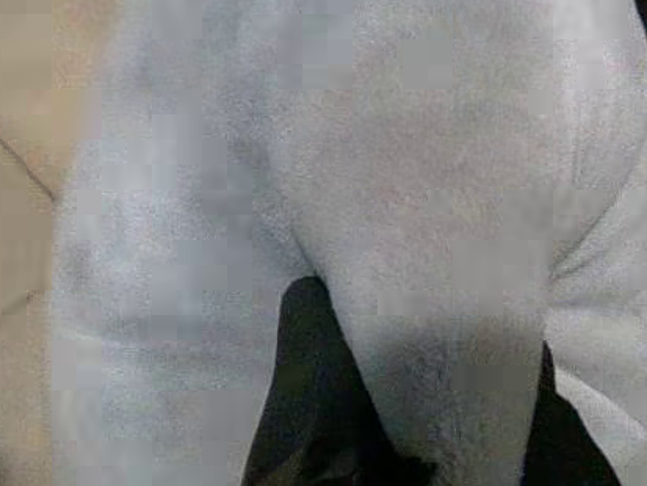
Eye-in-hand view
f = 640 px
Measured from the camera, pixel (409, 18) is 8.1 cm away.
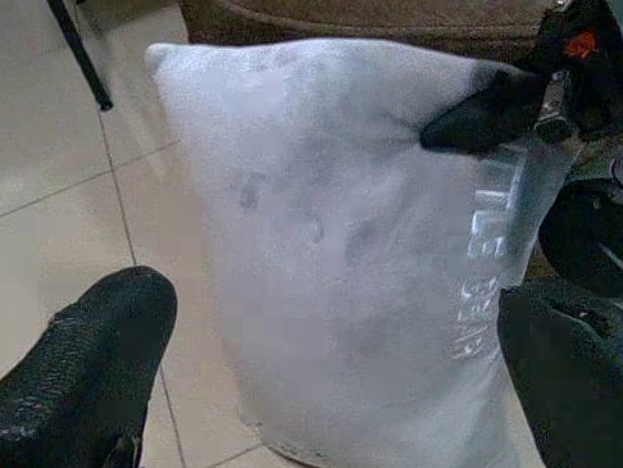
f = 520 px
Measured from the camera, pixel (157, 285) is 9.5 cm away.
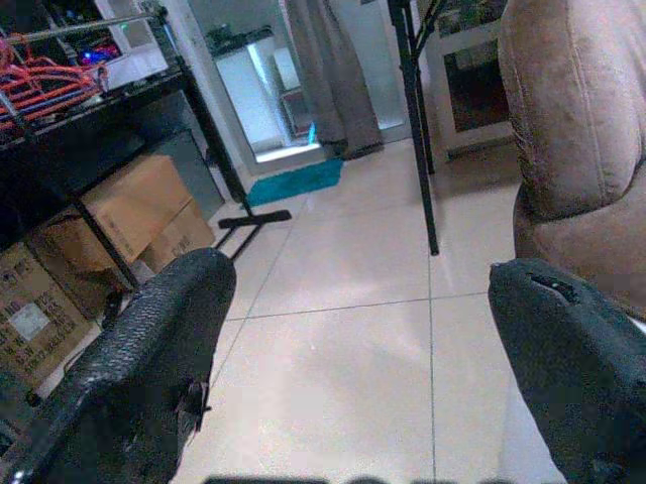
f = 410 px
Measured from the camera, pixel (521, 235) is 66.2 cm away.
